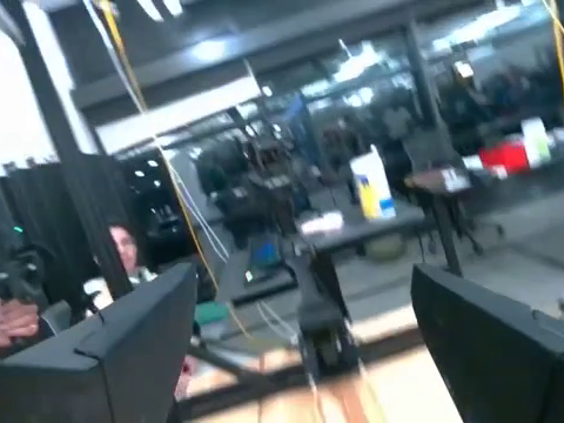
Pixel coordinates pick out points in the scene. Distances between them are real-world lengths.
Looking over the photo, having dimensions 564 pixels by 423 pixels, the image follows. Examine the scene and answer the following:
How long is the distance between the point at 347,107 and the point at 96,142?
226.6 cm

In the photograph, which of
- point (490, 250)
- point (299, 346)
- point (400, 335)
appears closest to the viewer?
point (400, 335)

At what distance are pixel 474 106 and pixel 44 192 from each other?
12.111 ft

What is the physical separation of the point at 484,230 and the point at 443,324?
3.95 meters

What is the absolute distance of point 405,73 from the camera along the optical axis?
3.56 metres

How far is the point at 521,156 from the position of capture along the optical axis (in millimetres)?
2370

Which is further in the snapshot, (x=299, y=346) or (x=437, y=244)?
(x=437, y=244)

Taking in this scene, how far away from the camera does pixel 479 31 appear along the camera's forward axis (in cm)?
356.7

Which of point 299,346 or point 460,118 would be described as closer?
point 299,346

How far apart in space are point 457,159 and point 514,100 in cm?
85.3

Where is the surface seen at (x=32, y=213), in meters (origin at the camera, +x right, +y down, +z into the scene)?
(-1.567, 0.011, 2.334)

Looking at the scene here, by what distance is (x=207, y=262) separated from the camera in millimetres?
3528

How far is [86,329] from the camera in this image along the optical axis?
6.7cm

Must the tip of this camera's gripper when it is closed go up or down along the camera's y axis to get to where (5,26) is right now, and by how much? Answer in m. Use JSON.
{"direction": "up", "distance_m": 0.320}

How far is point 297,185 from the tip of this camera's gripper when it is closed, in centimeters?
65.0

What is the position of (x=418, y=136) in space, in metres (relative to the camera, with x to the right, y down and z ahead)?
(1.256, -0.687, 3.547)

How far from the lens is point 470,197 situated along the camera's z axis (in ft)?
12.28

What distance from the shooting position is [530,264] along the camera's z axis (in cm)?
287.0

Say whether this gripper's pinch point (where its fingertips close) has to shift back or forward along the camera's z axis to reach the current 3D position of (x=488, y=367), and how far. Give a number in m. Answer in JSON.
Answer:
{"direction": "back", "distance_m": 0.034}

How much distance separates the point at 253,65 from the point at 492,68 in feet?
7.41

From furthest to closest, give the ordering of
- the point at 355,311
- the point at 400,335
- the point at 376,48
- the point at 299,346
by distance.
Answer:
the point at 376,48 → the point at 355,311 → the point at 299,346 → the point at 400,335

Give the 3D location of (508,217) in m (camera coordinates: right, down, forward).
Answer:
(2.212, 0.063, 3.777)

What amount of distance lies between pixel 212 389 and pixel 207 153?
2.79m

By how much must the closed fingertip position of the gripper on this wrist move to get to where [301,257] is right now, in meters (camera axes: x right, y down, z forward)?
(0.040, 0.097, 0.851)

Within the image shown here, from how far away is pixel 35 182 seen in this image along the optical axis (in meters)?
2.39

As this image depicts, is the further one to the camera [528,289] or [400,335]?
[528,289]

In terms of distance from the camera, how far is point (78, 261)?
8.410 ft
